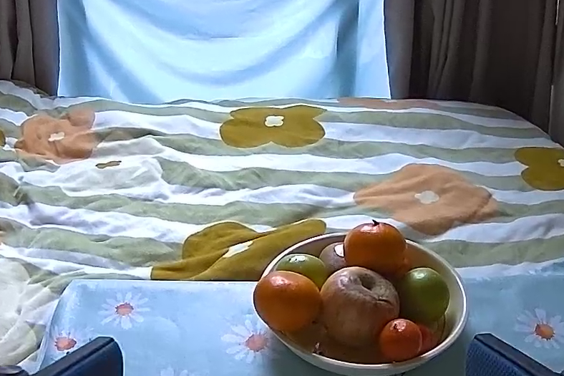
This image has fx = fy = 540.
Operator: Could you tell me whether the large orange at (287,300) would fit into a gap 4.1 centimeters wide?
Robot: No
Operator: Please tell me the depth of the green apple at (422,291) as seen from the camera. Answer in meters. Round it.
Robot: 0.48 meters
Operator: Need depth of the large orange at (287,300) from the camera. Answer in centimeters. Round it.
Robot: 44 centimeters
